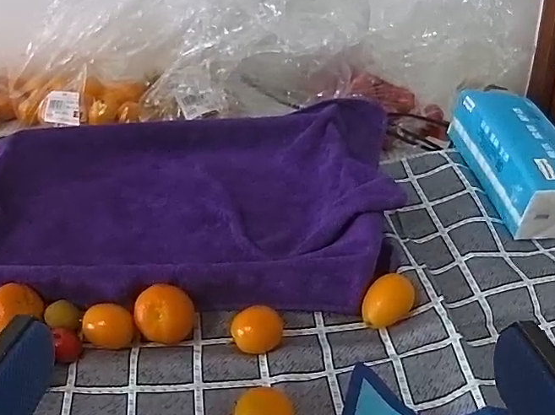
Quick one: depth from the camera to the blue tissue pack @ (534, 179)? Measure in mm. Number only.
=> 378
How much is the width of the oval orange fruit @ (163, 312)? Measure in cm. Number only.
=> 4.0
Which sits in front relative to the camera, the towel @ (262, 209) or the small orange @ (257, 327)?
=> small orange
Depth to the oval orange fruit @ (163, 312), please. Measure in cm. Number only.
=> 32.0
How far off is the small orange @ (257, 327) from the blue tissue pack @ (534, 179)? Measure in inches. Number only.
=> 9.6
